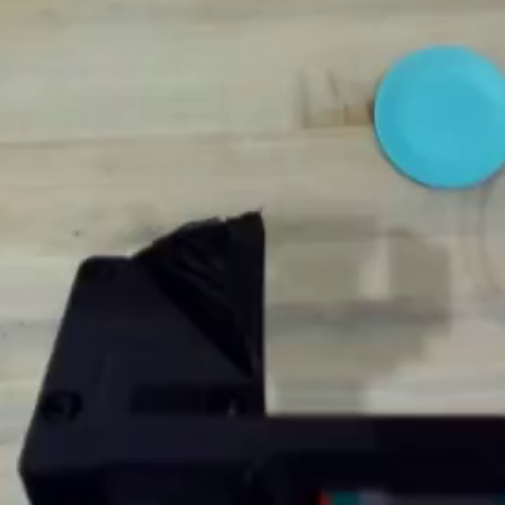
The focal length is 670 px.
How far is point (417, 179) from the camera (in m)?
0.525
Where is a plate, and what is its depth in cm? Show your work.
Pixel: (447, 103)
Endpoints: (446, 46), (446, 188)
Apparent size = 188 − 46 = 142 px
Physical size ≈ 11.5 cm
Depth = focal length × physical size ÷ apparent size = 670 × 11.5 ÷ 142 = 54.3 cm
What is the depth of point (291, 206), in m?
0.525
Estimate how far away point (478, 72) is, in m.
0.537
